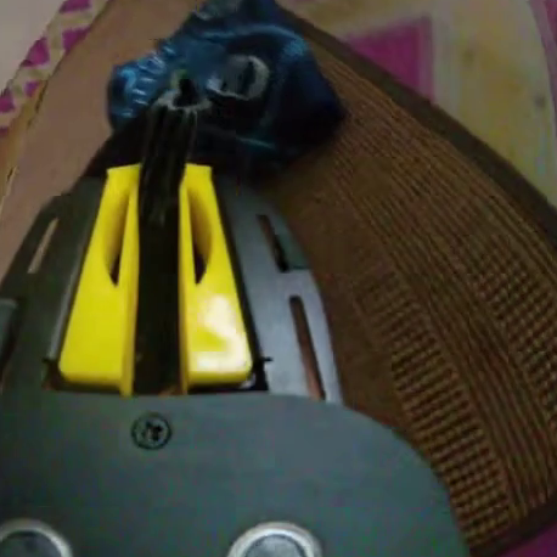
What is the depth value of point (237, 56)? Use cm. A rough figure will do.
37 cm
Identify whichever of point (401, 314) and point (17, 1) lies farther from the camera.
point (17, 1)
From the camera's point of view, is point (304, 237) more than 81 cm away?
no
Distance of point (236, 142) from the lens? Use cm. A rough figure will do.
35 cm
